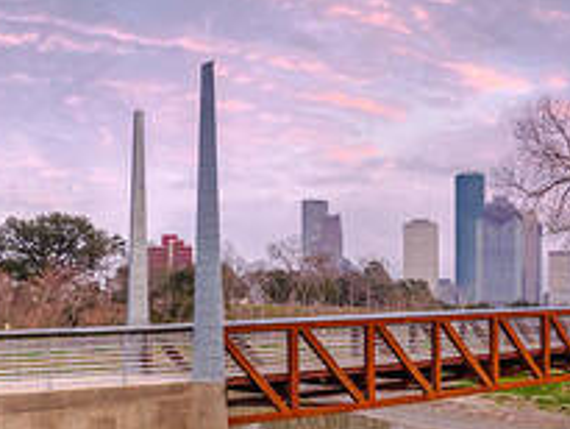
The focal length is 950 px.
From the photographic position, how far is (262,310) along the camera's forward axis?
7706 centimetres

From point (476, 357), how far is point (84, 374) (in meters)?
12.5

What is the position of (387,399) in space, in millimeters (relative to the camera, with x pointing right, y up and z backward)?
(2168, -4019, -21346)

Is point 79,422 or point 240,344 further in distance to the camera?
point 240,344

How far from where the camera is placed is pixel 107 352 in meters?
17.4

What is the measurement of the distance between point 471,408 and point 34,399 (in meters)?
33.6

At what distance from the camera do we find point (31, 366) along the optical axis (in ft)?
56.4

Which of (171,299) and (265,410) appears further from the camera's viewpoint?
(171,299)

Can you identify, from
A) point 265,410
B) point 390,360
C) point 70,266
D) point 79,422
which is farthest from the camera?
point 70,266

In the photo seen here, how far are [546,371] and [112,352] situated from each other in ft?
44.6

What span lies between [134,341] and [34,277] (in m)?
52.8

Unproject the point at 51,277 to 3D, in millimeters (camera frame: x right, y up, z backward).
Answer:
(-16220, -4348, -64295)

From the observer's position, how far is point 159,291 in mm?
77780

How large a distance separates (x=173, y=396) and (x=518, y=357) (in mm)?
13130

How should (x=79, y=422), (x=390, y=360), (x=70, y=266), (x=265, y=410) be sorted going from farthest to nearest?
(x=70, y=266) > (x=390, y=360) > (x=265, y=410) > (x=79, y=422)

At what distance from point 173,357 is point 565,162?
115 feet

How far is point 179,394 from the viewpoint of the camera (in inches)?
677

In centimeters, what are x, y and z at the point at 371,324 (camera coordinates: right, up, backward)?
(178, -234, -2083)

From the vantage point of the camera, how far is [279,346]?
2157cm

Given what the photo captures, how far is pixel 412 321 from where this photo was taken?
70.2 ft

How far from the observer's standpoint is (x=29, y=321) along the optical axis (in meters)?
56.5

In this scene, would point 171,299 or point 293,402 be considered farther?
point 171,299

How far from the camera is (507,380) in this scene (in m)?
25.9
